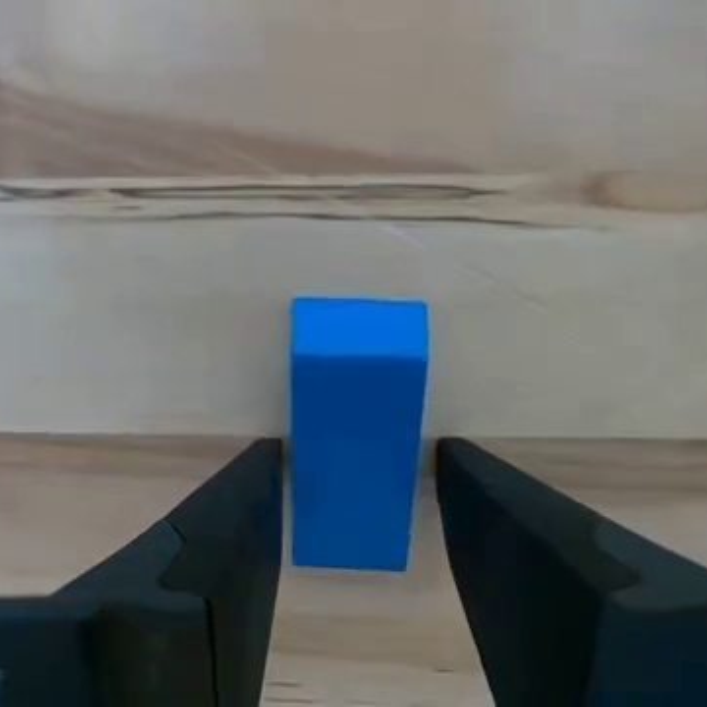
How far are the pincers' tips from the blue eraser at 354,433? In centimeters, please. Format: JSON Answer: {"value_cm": 1.3}
